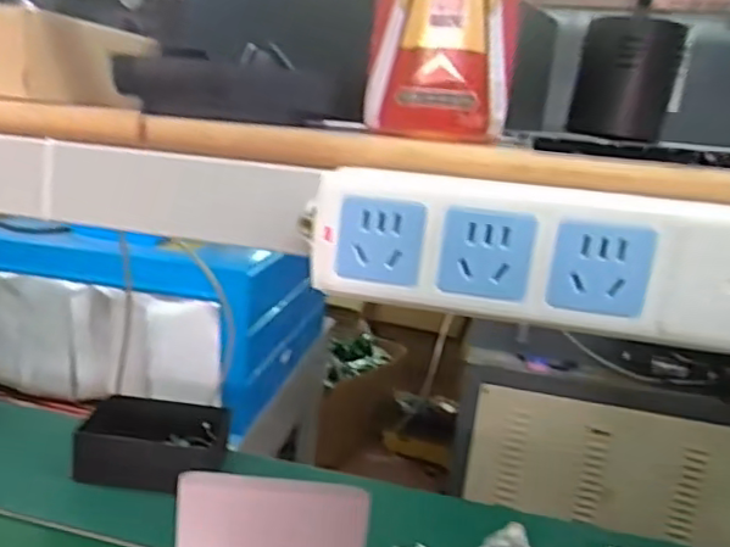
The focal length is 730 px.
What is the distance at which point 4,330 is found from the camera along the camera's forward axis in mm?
1707

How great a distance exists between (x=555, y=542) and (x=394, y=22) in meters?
1.090

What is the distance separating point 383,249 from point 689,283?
4.42 inches

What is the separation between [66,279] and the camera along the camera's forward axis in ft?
5.432

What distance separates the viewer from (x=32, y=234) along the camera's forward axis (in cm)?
171.8

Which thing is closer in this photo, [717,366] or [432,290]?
[432,290]

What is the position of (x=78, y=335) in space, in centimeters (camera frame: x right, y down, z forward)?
(-67.6, 14.6, 166.5)

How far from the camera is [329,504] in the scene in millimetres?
572

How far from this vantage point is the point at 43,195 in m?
0.359

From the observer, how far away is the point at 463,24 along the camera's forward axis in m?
0.332

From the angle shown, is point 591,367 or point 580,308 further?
point 591,367

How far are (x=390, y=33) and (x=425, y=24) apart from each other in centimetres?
1.8

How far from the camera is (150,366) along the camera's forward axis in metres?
1.618

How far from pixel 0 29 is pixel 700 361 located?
184.5 centimetres

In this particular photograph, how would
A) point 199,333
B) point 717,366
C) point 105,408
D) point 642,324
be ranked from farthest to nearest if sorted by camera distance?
point 717,366 → point 199,333 → point 105,408 → point 642,324

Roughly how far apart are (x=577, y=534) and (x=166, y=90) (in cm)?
105.1

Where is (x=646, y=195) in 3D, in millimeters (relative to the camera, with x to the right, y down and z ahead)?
(107, -30, 292)

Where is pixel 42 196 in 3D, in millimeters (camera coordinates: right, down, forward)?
(-164, -39, 359)

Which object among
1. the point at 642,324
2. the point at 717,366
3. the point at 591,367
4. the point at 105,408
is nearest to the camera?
the point at 642,324

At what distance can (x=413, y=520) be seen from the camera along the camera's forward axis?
1.194m

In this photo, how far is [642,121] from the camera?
1.425ft

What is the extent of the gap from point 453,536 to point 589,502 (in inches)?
51.81

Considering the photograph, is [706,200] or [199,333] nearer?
[706,200]
